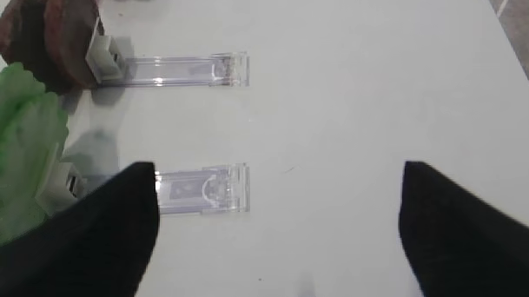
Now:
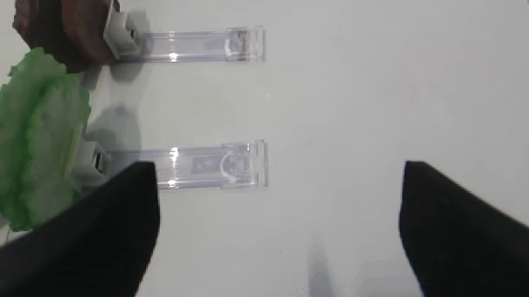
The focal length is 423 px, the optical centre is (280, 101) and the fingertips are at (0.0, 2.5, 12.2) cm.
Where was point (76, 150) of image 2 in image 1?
[49, 171]
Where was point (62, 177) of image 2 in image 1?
[33, 197]
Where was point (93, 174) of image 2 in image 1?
[66, 196]
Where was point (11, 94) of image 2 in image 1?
out of view
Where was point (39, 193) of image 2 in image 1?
[8, 211]
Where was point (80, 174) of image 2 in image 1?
[52, 196]
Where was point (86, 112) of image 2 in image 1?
[63, 134]
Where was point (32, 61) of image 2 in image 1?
[10, 75]
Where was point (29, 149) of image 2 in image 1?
[1, 164]
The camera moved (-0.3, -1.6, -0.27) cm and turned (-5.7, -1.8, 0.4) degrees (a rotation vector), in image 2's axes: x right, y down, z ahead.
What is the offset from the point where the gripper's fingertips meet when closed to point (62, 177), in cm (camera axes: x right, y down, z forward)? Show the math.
In image 1: (33, 197)
Lens distortion: small
Without the rotation = (33, 197) rotated by (5.7, 1.8, -0.4) degrees = (55, 154)
Parallax in y = 154 - 177 = -23 px
Pixels from centre = 154 - 101 = 53 px
Depth = (focal length * move down - pixels from centre * move ahead) / parallax = (423 * (-1.6) - 53 * (-0.27)) / (-23) = (-676.8 - (-14.31)) / (-23) = -662.49 / (-23) = 28.8 cm
Right of the camera: about -14.7 cm
Down from the camera: about 5.1 cm
Offset = (right, down, depth) - fingertips = (-14.7, 5.1, 28.8) - (0.0, 2.5, 12.2) = (-14.7, 2.6, 16.6) cm
Between the fingers? no
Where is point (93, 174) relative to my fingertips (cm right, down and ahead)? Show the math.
In image 1: (66, 196)
Lens distortion: small
Without the rotation = (66, 196) rotated by (5.7, 1.8, -0.4) degrees = (86, 153)
Parallax in y = 153 - 174 = -21 px
Pixels from centre = 153 - 101 = 52 px
Depth = (focal length * move down - pixels from centre * move ahead) / parallax = (423 * (-1.6) - 52 * (-0.27)) / (-21) = (-676.8 - (-14.04)) / (-21) = -662.76 / (-21) = 31.6 cm
Right of the camera = (x - centre x) * depth / focal length = (93 - 280) * 31.6 / 423 = -14.0 cm
Down from the camera = (y - centre y) * depth / focal length = (174 - 101) * 31.6 / 423 = 5.5 cm
Offset = (right, down, depth) - fingertips = (-14.0, 5.5, 31.6) - (0.0, 2.5, 12.2) = (-14.0, 3.0, 19.4) cm
Between the fingers? no
